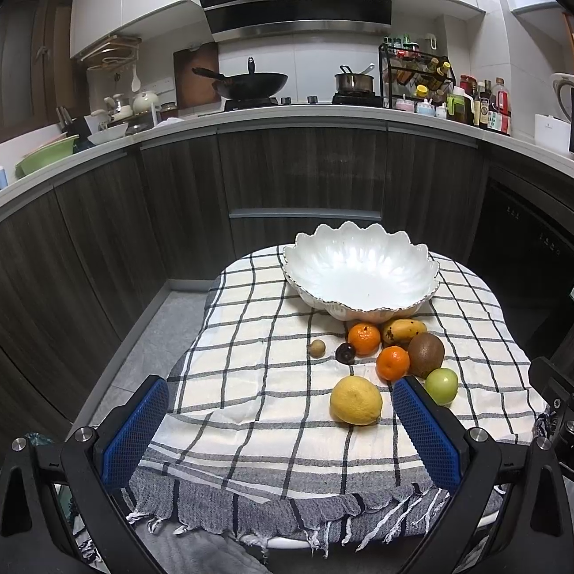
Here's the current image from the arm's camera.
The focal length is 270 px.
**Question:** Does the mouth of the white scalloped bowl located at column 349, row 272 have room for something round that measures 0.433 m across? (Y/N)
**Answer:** N

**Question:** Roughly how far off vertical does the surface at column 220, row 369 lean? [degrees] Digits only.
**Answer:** 90

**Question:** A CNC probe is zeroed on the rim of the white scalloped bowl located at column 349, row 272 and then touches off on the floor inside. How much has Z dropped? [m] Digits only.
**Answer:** 0.061

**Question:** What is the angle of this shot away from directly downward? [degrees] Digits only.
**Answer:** 55

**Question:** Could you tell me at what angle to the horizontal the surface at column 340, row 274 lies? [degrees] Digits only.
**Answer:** 2

